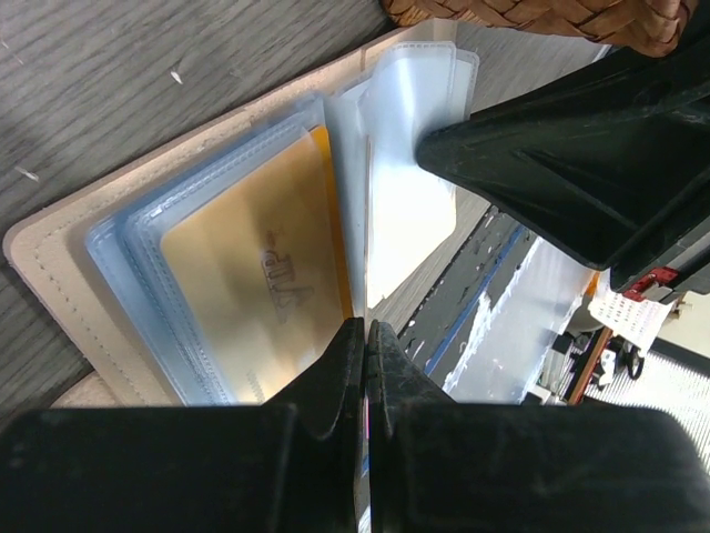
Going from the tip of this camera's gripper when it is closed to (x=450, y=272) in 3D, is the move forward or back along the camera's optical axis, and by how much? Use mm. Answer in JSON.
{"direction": "forward", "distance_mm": 128}

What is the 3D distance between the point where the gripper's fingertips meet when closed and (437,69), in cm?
8.6

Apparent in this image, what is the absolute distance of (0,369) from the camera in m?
0.096

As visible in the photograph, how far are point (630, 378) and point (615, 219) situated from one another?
14.199 ft

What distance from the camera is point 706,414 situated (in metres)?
3.539

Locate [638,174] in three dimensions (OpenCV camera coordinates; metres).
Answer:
(0.087, -0.028, 0.144)

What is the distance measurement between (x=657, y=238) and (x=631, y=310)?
2.281 feet

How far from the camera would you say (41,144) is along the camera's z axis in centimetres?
8.7

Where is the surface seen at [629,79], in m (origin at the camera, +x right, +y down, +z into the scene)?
(0.079, -0.054, 0.134)

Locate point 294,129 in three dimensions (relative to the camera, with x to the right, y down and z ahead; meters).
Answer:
(-0.016, -0.036, 0.127)

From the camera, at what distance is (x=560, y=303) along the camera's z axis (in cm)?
66.0

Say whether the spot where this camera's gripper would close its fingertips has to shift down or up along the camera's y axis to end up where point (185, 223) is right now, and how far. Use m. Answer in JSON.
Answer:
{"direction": "up", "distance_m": 0.028}

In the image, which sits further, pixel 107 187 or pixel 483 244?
pixel 483 244

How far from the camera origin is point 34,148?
86 millimetres

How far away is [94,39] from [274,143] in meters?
0.045

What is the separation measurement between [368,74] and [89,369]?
0.362 feet

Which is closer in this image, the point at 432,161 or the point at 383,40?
the point at 383,40

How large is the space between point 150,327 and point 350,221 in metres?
0.069

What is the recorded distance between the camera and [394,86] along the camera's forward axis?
149 millimetres

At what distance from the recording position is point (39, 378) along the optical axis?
0.103 m

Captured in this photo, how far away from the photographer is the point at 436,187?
7.58 inches

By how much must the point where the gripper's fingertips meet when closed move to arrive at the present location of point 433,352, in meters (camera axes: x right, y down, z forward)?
(0.048, 0.036, 0.154)

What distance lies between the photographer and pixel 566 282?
2.073ft

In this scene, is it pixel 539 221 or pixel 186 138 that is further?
pixel 539 221

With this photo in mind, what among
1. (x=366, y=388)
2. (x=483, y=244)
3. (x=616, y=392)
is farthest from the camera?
(x=616, y=392)

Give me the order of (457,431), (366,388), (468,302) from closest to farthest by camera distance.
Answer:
(457,431)
(366,388)
(468,302)

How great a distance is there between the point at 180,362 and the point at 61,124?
6.2cm
